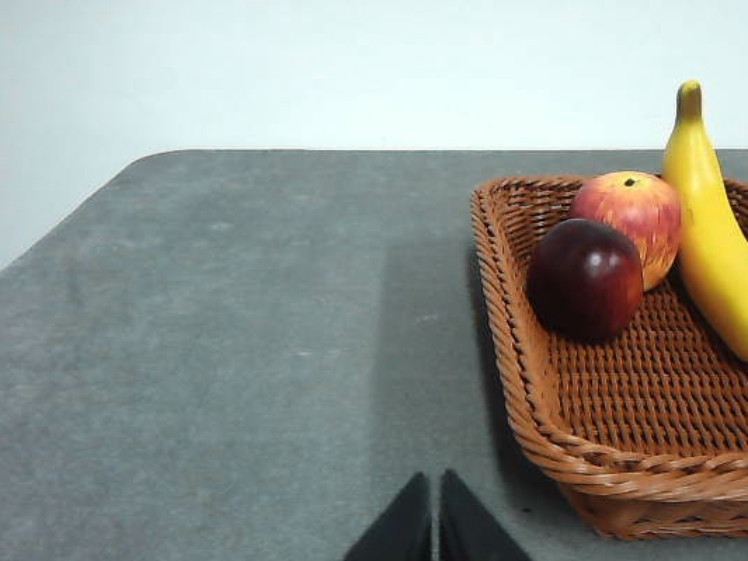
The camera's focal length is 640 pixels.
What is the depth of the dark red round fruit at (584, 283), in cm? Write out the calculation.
Real size ~ 6.3 cm
Endpoints: (567, 335), (604, 224)
Size in the image = sqrt((604 - 567)**2 + (335 - 224)**2) = 117 px
Distance from the camera = focal length * real size / size in the image = 640 * 6.3 / 117 = 34.5 cm
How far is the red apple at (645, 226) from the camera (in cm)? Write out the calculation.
Real size ~ 6.9 cm
Endpoints: (594, 176), (675, 256)
Size in the image = sqrt((675 - 594)**2 + (256 - 176)**2) = 114 px
Distance from the camera = focal length * real size / size in the image = 640 * 6.9 / 114 = 38.7 cm
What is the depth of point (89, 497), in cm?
27.3
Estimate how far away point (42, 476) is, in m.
0.283
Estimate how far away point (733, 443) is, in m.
0.293
